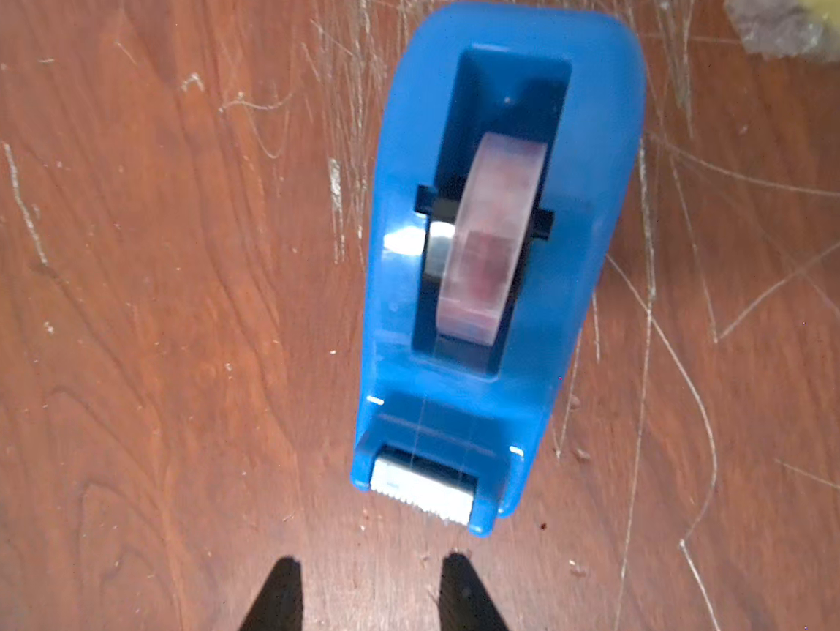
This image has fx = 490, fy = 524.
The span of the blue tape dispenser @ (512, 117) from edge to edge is 51 mm.
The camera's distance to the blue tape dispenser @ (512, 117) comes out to 111 mm.
